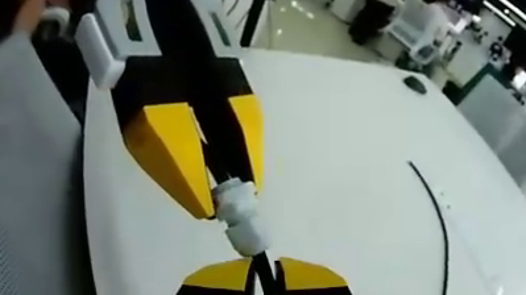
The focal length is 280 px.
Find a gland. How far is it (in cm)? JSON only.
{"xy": [239, 213], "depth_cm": 10.5}
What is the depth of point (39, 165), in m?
0.231
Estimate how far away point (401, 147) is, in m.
0.553
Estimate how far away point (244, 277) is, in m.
0.086
